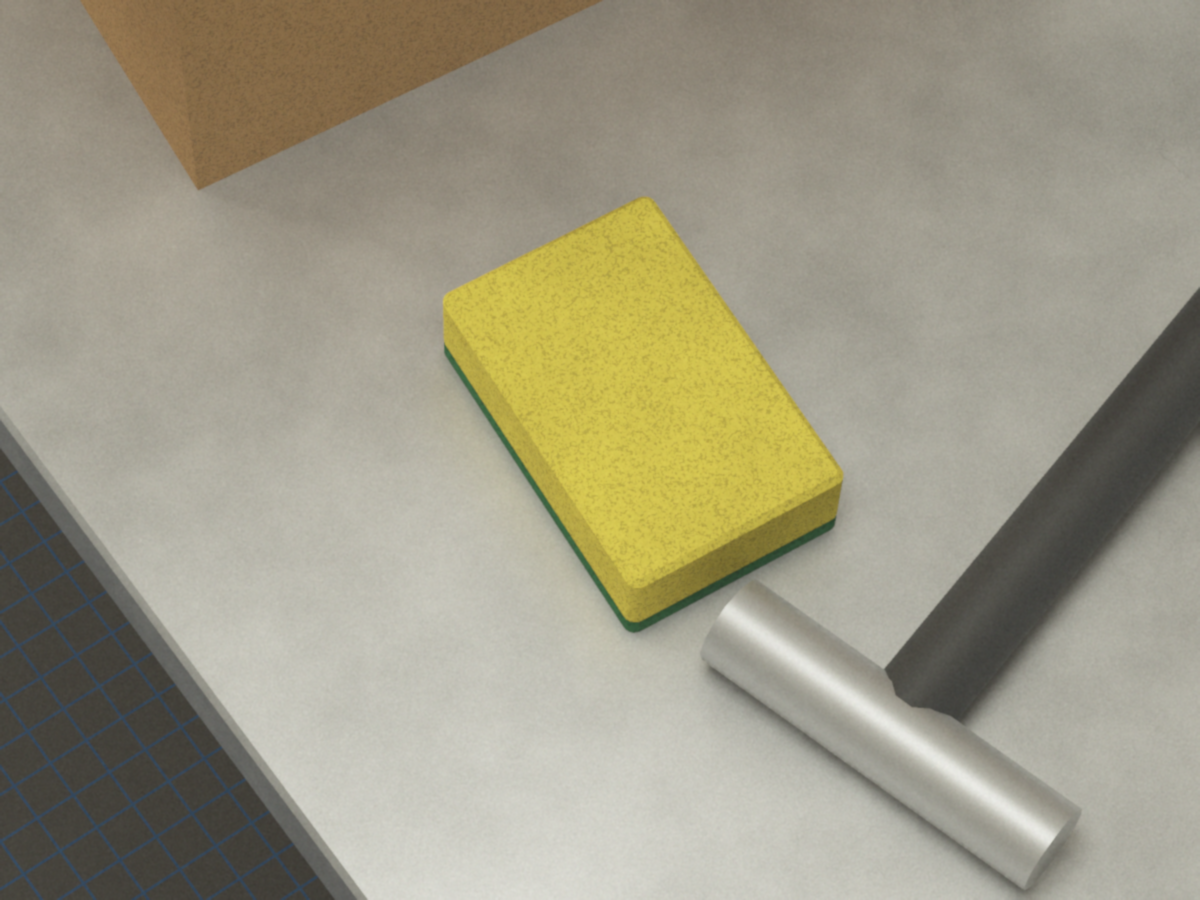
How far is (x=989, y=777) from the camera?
104.6cm

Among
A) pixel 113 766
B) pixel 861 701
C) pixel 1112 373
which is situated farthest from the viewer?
pixel 113 766

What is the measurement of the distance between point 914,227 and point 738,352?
8.8 centimetres

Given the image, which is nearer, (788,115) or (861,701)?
(861,701)

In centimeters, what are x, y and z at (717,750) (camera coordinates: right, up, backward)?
(3.3, -8.3, -107.6)

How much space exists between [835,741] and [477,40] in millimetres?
253

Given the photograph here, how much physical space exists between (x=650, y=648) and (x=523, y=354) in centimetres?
9.0

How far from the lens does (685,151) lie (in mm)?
1167

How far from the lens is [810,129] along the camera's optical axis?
3.844 feet

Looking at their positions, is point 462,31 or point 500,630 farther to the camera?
point 462,31

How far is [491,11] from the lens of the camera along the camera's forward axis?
1162 millimetres

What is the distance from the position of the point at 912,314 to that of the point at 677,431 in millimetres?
97

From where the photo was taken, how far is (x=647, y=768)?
3.520ft

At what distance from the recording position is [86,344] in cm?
113.1

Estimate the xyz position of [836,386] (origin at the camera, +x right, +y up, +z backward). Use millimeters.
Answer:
(69, 18, -1131)

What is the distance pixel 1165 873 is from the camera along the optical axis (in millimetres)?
1062

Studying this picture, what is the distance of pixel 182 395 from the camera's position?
112.4 cm

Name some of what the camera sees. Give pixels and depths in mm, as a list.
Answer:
- hammer (972, 631): 1067 mm
